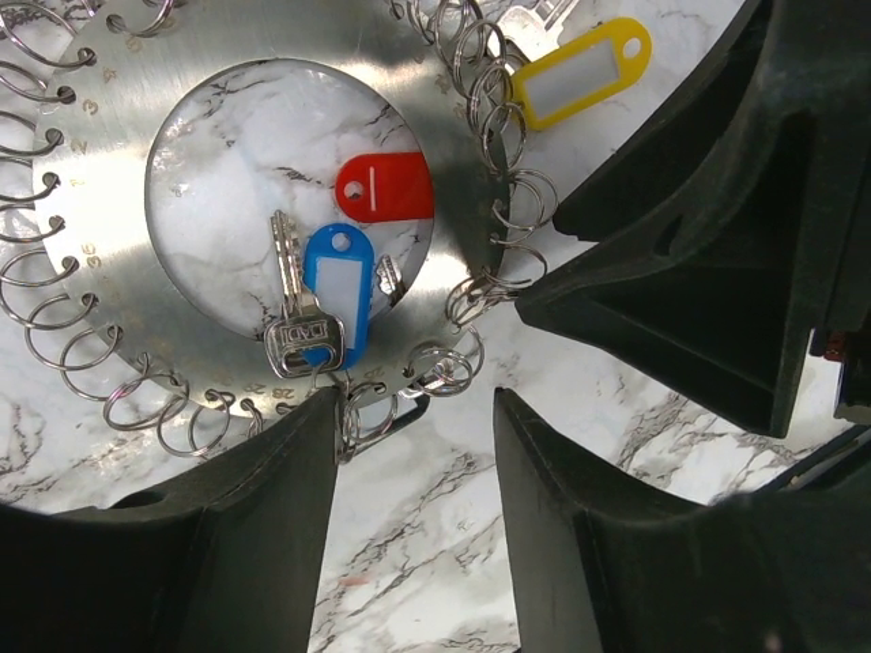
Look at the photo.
**Question:** If someone named the wrong side of the silver key near (391,285) for the yellow tag near (606,60) from the camera's view, which side would the error say: left or right?
[A] right [B] left
**Answer:** [B]

**Question:** If this photo were flipped upside down, would the red tag near (379,187) appear above the yellow tag near (606,60)?
[A] yes [B] no
**Answer:** [A]

**Question:** Cropping in from just one edge, from which edge, bottom or top, would the yellow tag near (606,60) survive longer than the blue tag near (340,255)?
[A] top [B] bottom
**Answer:** [B]

**Question:** Which way, rightward or leftward in the camera's view, must the blue tag near (340,255) be slid to knock into the yellow tag near (606,60)?
[A] rightward [B] leftward
**Answer:** [A]

